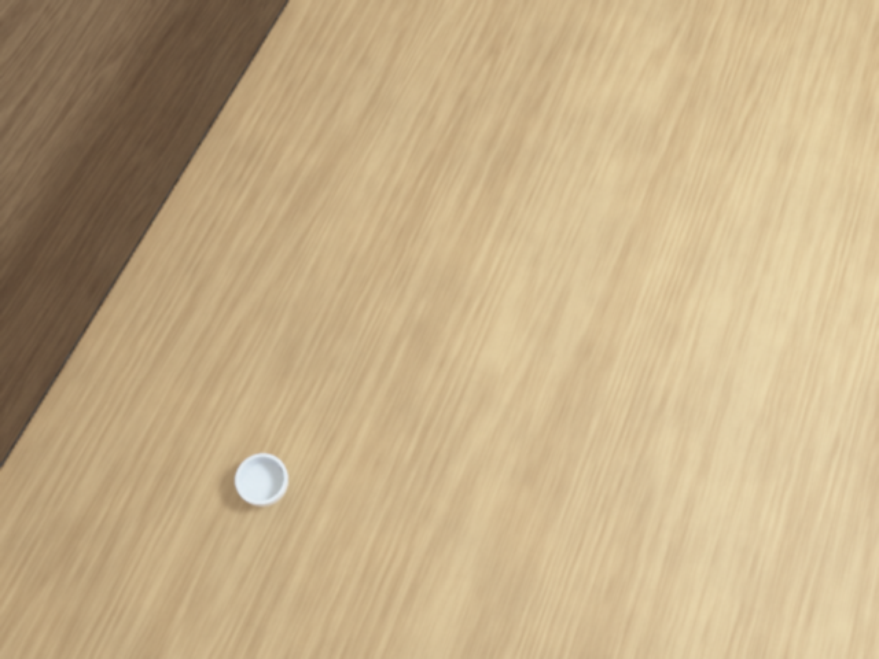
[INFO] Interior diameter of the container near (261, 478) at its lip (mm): 34 millimetres
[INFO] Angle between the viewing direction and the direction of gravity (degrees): 23 degrees
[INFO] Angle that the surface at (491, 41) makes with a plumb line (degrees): 90 degrees
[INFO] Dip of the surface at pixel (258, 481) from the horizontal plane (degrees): 0 degrees
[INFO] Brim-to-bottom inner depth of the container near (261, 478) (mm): 13 millimetres
